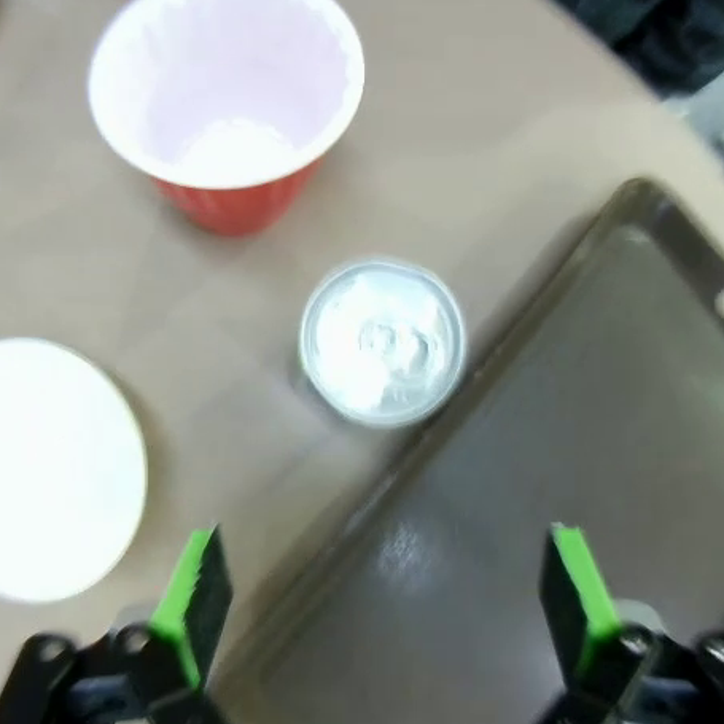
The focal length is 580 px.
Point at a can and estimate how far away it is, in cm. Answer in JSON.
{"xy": [382, 330], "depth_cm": 17.4}
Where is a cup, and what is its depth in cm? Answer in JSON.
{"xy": [223, 89], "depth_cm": 24.6}
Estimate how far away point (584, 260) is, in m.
0.309
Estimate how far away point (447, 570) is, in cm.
28.8
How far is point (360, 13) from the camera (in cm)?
30.2
